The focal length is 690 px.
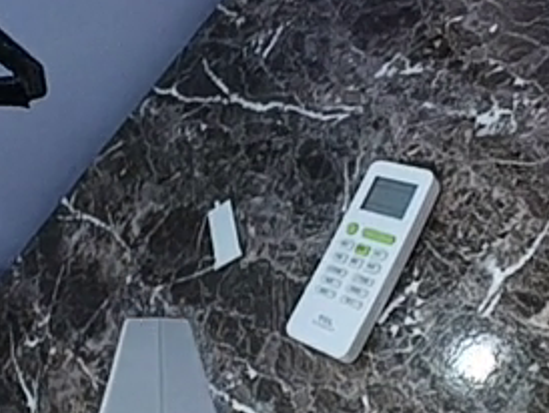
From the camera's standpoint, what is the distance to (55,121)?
2.439ft

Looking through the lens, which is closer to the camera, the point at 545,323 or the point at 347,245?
the point at 545,323

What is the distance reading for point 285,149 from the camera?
22.58 inches

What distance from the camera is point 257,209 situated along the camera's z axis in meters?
0.558

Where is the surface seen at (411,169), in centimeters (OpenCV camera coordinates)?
(9.4, -2.4, 46.6)

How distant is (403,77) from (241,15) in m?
0.247

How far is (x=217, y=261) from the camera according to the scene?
552 millimetres

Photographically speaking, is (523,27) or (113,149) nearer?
(523,27)

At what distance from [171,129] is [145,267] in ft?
0.515

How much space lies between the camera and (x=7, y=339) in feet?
2.186

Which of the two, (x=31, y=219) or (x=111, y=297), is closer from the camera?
(x=111, y=297)

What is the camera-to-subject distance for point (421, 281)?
1.434 ft

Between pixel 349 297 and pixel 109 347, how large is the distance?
0.238 metres

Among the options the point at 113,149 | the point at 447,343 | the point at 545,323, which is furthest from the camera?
the point at 113,149

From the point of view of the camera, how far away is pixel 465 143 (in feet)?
1.541

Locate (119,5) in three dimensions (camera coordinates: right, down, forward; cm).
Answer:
(-17.1, -22.5, 73.1)

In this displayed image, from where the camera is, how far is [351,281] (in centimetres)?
44.9

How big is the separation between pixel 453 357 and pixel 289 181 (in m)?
0.212

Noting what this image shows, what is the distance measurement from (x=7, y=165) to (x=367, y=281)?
473 mm

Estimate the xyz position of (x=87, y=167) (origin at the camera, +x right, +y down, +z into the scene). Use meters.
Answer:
(-0.222, -0.045, 0.793)

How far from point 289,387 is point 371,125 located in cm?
20.8

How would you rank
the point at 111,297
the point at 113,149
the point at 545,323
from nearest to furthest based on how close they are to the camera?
the point at 545,323 → the point at 111,297 → the point at 113,149

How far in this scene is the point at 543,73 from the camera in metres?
0.456
